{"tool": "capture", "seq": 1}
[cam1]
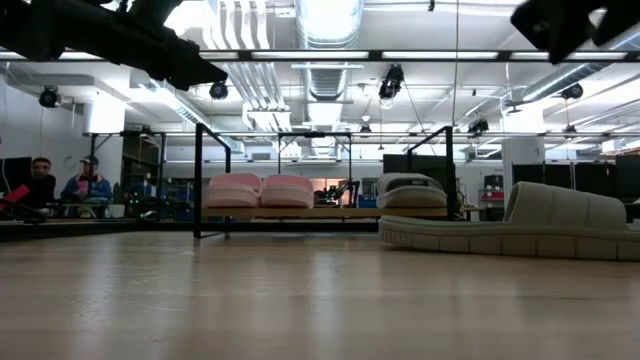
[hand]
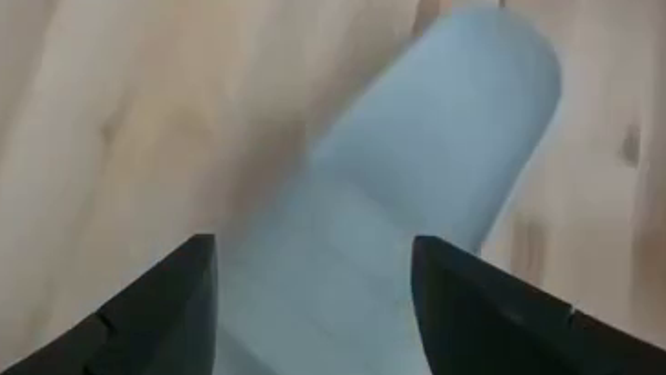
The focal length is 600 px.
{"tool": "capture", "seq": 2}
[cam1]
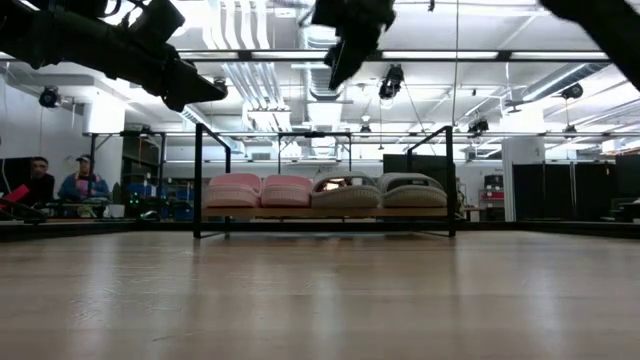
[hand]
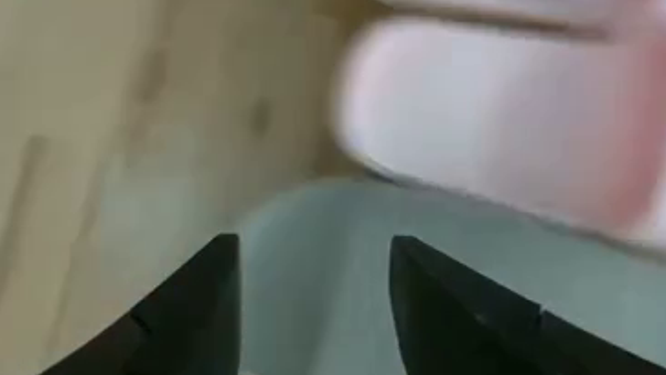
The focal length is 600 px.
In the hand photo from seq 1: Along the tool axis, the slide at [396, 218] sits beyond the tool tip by 14.3 centimeters.
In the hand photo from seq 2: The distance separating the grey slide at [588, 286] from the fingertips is 23.9 centimeters.
